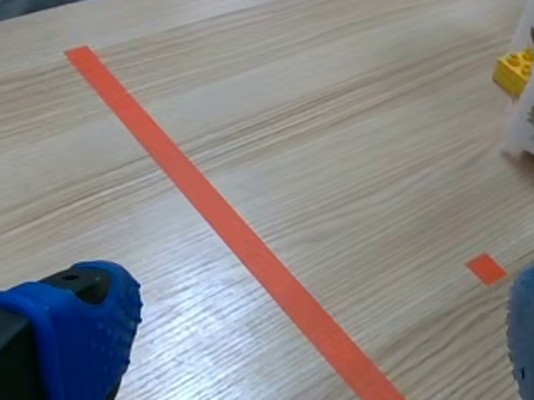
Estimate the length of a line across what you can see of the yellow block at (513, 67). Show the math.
Real span ≈ 3.3 cm
Edges: (503, 89), (522, 52)
Span in the image = √((522 − 503)² + (89 − 52)²) = 42 px
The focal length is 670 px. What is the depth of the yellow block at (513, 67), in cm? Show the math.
Distance = focal length × real span / span in the image = 670 × 3.3 / 42 = 52.6 cm
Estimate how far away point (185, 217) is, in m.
0.420
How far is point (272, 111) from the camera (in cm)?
49.7
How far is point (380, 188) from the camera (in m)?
0.454
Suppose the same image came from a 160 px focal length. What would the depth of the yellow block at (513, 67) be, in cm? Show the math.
Distance = focal length × real span / span in the image = 160 × 3.3 / 42 = 12.6 cm
